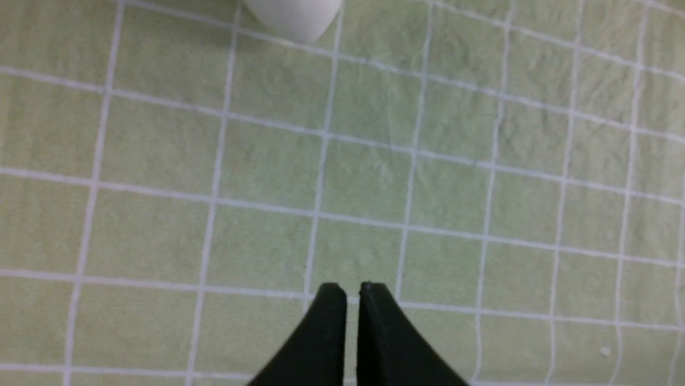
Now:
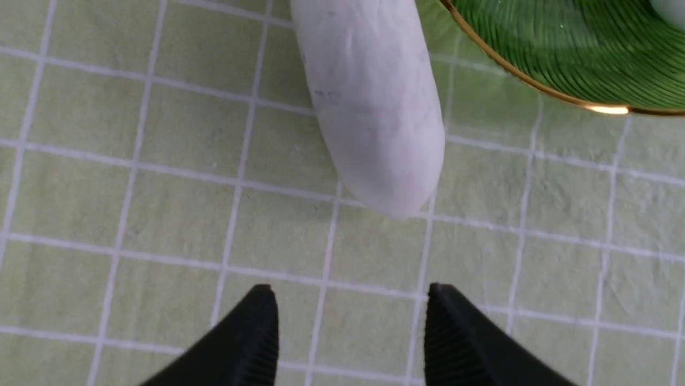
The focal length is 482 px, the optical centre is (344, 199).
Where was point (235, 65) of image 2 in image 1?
out of view
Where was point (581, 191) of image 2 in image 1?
[478, 42]
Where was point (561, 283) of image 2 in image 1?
[460, 128]
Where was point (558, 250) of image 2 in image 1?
[457, 96]
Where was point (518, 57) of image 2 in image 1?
out of view
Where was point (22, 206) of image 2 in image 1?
out of view
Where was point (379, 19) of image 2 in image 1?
out of view
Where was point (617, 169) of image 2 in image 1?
[510, 26]
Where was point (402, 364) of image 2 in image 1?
[309, 201]
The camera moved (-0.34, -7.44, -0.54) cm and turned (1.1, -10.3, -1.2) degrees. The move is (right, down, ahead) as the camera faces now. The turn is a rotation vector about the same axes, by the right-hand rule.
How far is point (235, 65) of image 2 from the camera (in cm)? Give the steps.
Same point in image 1: out of view, so can't triangulate
Depth ≈ 23.1 cm
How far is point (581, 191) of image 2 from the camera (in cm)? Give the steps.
Same point in image 1: (478, 42)
Lens distortion: small
Without the rotation = (478, 42) rotated by (-1.1, 10.3, 1.2) degrees = (580, 45)
Disparity in y = 45 - 191 = -146 px
Pixels from centre = 45 - 199 = -154 px
Depth = (focal length × move down - pixels from centre × move ahead) / disparity = (482 × (-7.44) - (-154) × (-0.54)) / (-146) = (-3586.08 - 83.16) / (-146) = -3669.24 / (-146) = 25.1 cm
